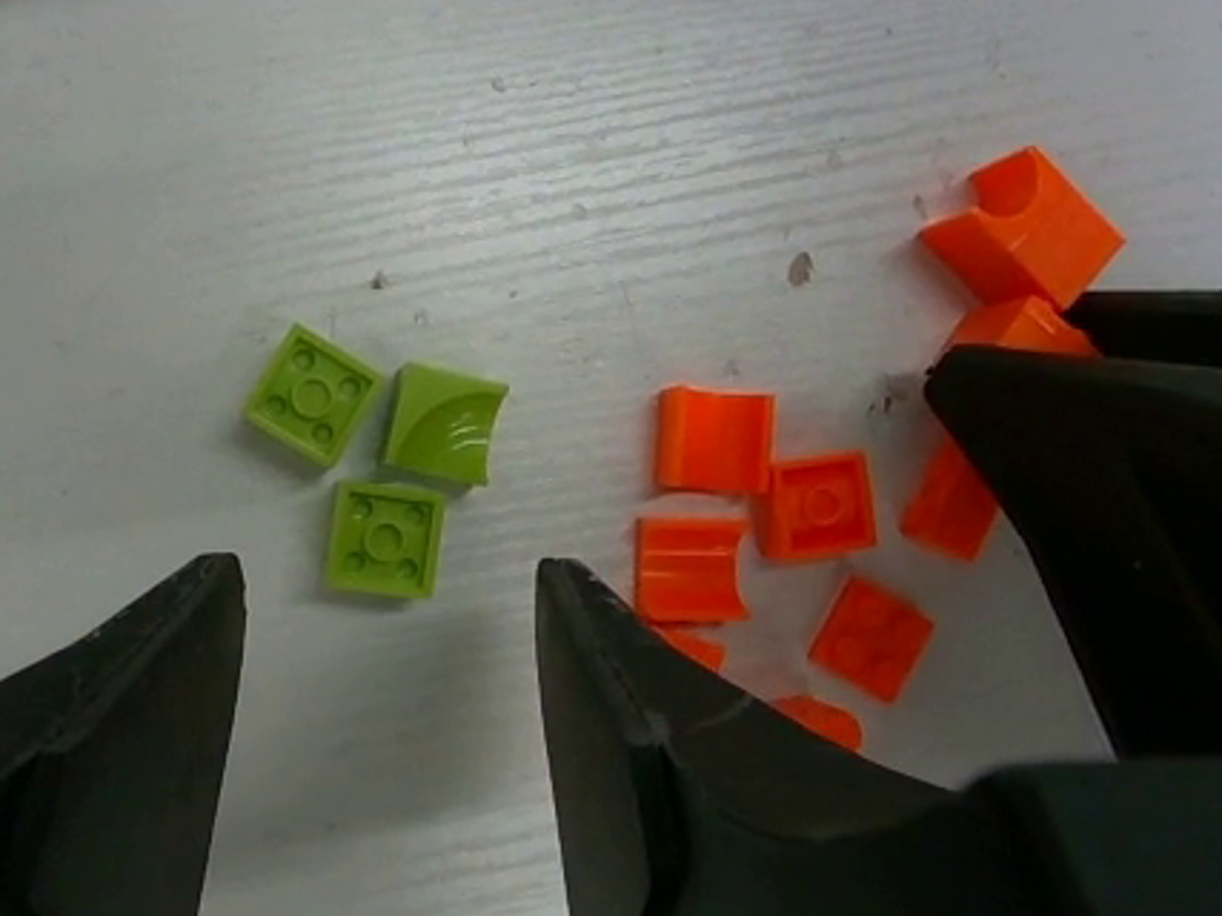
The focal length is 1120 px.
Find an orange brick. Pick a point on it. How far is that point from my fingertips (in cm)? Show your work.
Where the fingertips would meet: at (403, 582), depth ≈ 14.9 cm
Orange brick: at (871, 642), depth ≈ 18.5 cm
Forward = object depth - fingertip depth = 18.5 - 14.9 = 3.6 cm
Right of the fingertips ≈ 7.6 cm
Down from the fingertips ≈ 1.4 cm
Distance = √(forward² + right² + down²) = √(3.6² + 7.6² + 1.4²) = 8.5 cm
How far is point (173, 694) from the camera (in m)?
0.11
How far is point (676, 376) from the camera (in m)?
0.18
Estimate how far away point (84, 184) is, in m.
0.17
